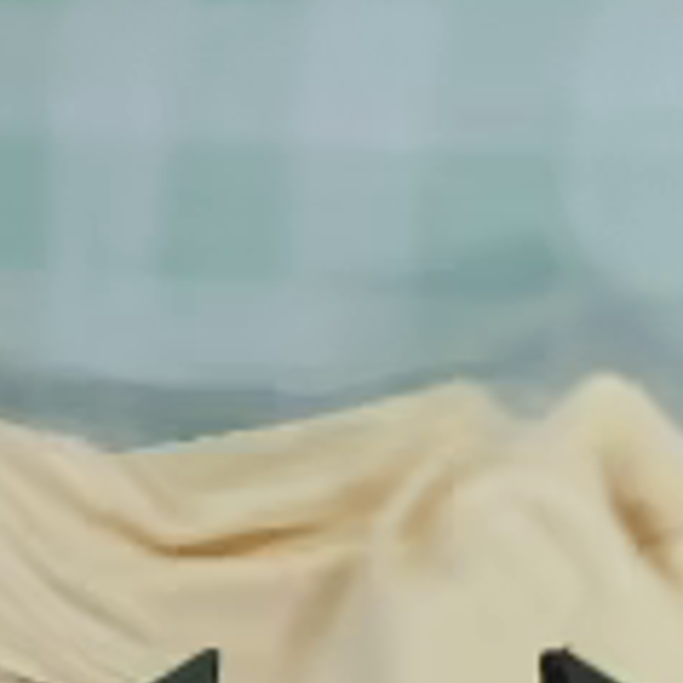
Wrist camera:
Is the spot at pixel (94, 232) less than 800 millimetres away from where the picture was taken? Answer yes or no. Yes
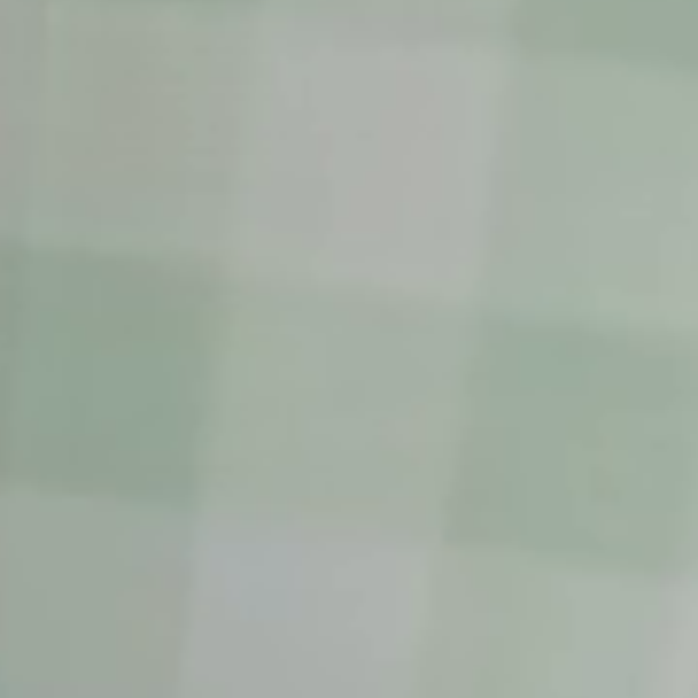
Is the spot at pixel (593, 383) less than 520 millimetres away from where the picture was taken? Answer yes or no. Yes
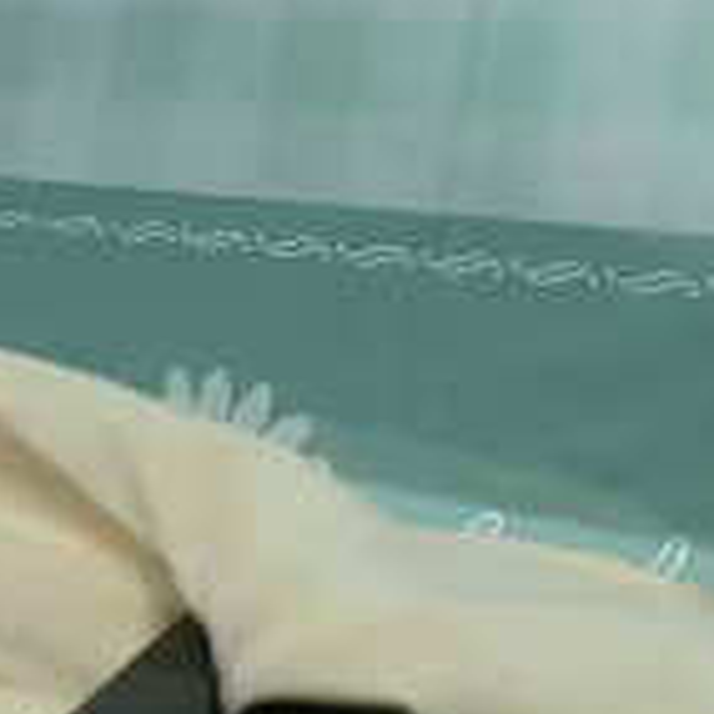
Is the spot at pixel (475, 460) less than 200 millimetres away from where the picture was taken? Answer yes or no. No
